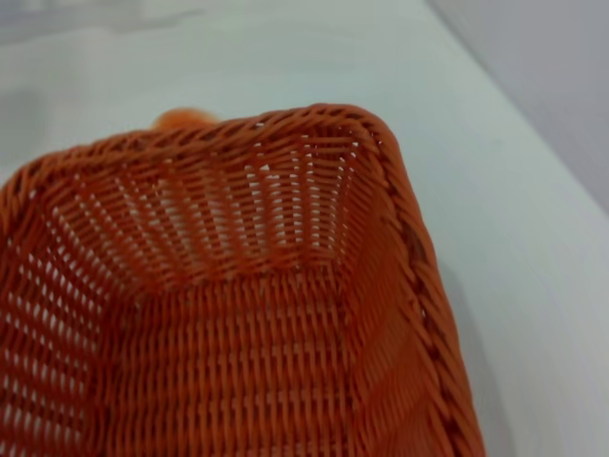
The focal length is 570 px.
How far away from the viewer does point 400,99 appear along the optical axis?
469 mm

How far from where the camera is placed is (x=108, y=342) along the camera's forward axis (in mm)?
319

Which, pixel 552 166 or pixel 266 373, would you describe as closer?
pixel 266 373

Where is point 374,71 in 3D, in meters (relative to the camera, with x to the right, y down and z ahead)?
(0.054, -0.135, 0.494)

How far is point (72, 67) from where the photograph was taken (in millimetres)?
502

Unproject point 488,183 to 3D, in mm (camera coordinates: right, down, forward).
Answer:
(125, -33, 406)

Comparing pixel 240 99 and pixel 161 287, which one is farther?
pixel 240 99

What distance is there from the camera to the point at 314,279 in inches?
13.45

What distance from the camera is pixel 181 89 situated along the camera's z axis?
0.479m

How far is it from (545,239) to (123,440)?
276 mm

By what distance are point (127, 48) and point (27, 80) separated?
8.9 cm

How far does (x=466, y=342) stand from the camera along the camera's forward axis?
1.066 feet

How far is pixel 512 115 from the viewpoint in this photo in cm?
45.6

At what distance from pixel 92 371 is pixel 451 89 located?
344 millimetres

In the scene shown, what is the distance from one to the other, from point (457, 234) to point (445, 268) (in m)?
0.030

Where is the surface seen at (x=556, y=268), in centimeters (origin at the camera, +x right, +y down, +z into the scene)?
(15.1, 2.4, 35.7)

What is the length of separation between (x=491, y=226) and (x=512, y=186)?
0.043 metres

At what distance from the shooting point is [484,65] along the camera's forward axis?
1.621ft

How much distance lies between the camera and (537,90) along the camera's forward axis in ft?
1.402

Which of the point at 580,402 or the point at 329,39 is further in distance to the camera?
the point at 329,39

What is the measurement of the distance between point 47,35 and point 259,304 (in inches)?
14.53
